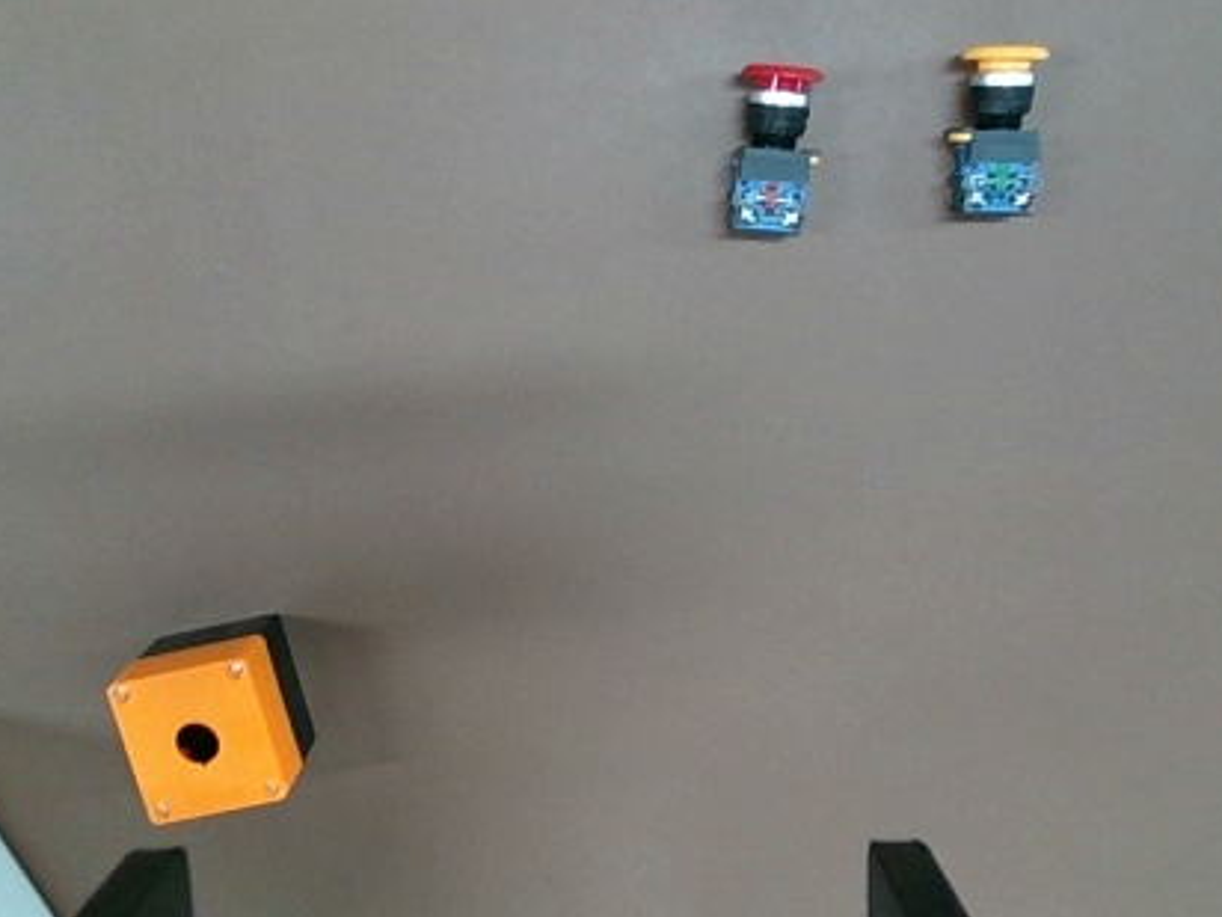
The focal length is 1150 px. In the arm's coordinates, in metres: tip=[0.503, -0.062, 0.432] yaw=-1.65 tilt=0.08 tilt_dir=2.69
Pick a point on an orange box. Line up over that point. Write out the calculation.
Orange box: at (206, 707)
Where the gripper would land: (601, 402)
Offset right in the image ≈ -0.193 m
Offset up in the image ≈ -0.139 m
Image right, in the arm's axes = (cos(yaw), sin(yaw)) = (cos(-1.65), sin(-1.65)) = (-0.079, -0.997)
Image up, in the arm's axes = (-sin(yaw), cos(yaw)) = (0.997, -0.079)
Move = offset right × image right + offset up × image up = -0.193 × (-0.079, -0.997) + (-0.139) × (0.997, -0.079) = (-0.123, 0.203) m
Target = tip + move = (0.503, -0.062) + (-0.123, 0.203) = (0.380, 0.141) m
Distance to move = √((-0.123)² + 0.203²) = 0.237 m
Lined up before moving (within 0.02 m)? 0.237 ≥ 0.02, so no
